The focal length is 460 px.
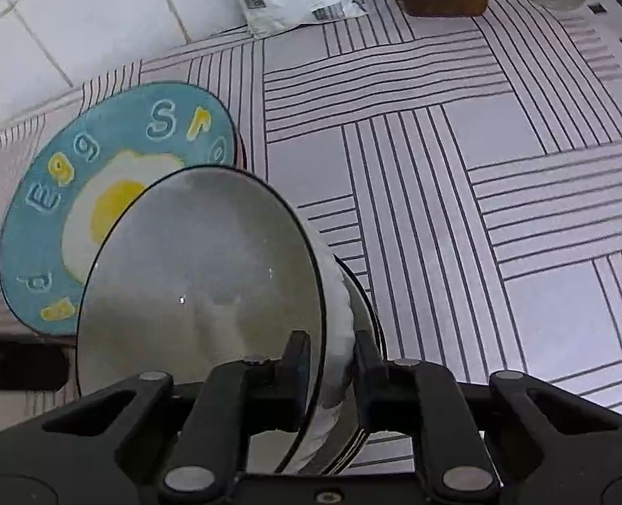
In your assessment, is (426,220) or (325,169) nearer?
(426,220)

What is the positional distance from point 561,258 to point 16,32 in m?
0.540

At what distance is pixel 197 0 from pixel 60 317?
0.323 metres

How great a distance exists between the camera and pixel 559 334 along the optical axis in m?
0.226

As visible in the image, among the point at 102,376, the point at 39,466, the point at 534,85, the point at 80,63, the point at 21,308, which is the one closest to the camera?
the point at 39,466

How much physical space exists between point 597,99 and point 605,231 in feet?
0.373

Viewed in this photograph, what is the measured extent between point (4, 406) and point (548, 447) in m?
0.375

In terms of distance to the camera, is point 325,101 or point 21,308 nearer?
point 21,308

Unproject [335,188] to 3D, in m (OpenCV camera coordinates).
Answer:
(0.016, -0.042, 0.305)

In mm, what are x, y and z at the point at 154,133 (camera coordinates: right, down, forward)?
(-122, -91, 341)

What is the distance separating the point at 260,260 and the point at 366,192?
150mm

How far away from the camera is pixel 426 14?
0.365 meters

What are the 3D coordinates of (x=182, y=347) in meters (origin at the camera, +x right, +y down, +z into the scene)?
(-0.049, 0.036, 0.173)

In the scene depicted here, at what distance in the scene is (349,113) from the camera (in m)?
0.334

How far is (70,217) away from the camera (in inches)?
12.96

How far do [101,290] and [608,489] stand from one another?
0.561 ft

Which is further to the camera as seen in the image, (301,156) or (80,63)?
(80,63)

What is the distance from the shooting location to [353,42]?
368 millimetres

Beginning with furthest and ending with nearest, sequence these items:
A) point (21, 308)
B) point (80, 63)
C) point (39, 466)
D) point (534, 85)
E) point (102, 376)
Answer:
point (80, 63), point (534, 85), point (21, 308), point (102, 376), point (39, 466)

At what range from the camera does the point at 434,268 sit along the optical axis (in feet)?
0.862

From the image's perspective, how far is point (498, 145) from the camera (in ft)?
0.947

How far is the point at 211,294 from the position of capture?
17.3 cm

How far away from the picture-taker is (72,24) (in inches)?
15.73
